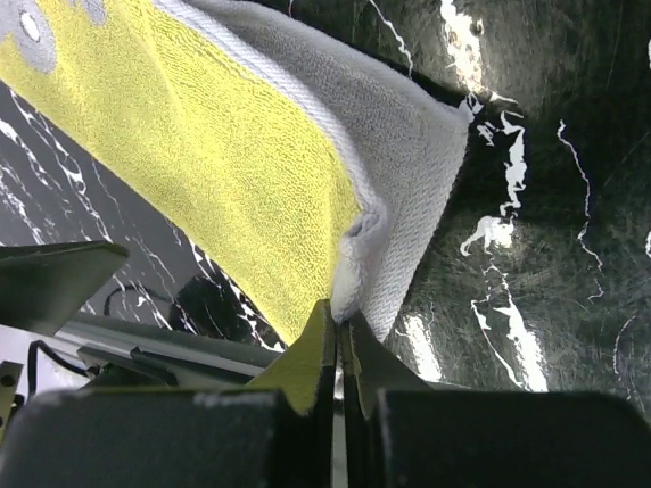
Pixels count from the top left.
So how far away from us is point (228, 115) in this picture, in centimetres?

Approx. 17.5 centimetres.

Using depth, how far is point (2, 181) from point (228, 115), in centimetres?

Approx. 33.2 centimetres.

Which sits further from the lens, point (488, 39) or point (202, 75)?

Point (202, 75).

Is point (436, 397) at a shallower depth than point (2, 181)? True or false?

True.

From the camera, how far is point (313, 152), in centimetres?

Approx. 15.7 centimetres.

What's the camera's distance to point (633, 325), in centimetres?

Approx. 13.6 centimetres.

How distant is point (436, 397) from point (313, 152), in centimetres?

Approx. 13.1 centimetres.

